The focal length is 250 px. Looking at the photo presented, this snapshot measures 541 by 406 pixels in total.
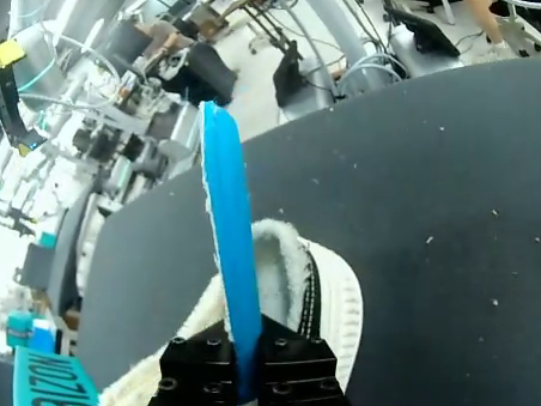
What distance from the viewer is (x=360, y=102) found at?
0.192 metres

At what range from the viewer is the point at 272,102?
5.421ft

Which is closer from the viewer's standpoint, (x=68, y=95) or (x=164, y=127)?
(x=68, y=95)

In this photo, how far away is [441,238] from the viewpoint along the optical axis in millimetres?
116

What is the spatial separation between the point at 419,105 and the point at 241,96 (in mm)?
2012

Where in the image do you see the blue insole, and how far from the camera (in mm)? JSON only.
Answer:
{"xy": [228, 232], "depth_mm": 82}

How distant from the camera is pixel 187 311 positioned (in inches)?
8.21

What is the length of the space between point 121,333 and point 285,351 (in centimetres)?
31.4

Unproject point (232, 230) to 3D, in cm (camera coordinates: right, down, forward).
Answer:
(-1.2, 0.9, 8.2)

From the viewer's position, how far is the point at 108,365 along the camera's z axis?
0.857ft

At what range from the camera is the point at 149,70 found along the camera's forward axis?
1792mm

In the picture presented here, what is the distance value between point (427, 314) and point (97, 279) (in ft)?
1.770

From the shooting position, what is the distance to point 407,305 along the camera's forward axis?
0.367 ft

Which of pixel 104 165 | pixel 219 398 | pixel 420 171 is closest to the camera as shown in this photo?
pixel 219 398

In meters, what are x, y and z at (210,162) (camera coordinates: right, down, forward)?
(-0.020, -0.014, 0.081)

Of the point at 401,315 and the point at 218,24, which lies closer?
the point at 401,315

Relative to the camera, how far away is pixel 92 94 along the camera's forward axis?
4.723 ft

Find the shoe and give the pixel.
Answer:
(330, 292)

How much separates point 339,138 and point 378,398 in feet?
0.586
